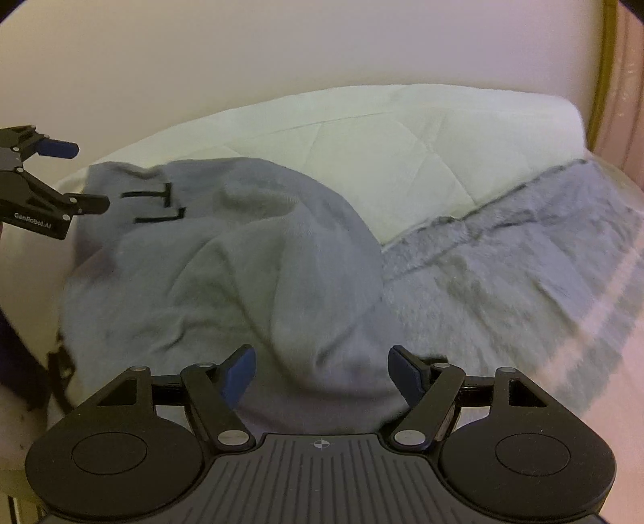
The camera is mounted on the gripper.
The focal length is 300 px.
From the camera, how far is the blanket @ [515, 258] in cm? 40.8
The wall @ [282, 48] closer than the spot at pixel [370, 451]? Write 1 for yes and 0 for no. 0
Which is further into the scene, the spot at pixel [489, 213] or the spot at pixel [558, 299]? spot at pixel [489, 213]
